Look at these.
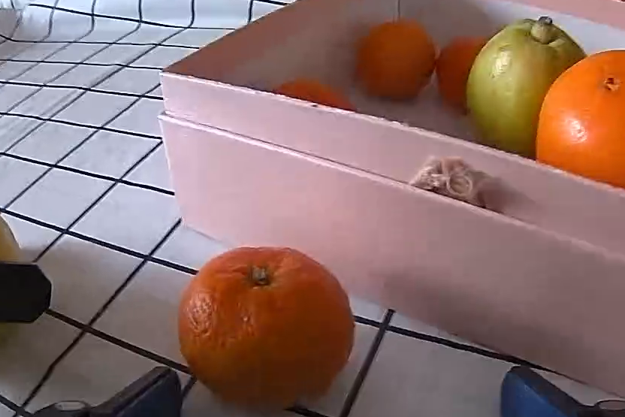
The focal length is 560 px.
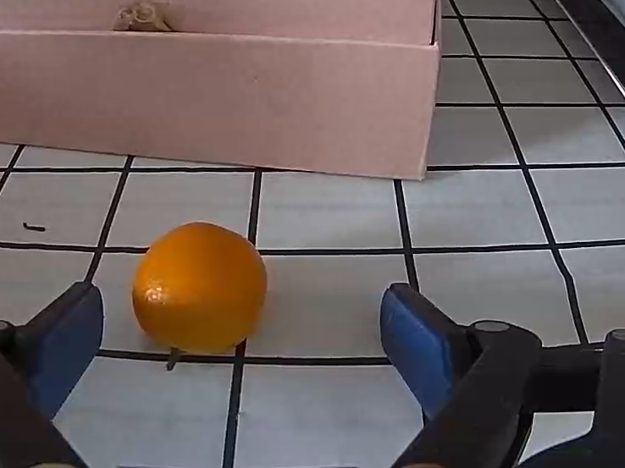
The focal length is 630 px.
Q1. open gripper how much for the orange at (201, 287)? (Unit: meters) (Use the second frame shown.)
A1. about 0.033 m

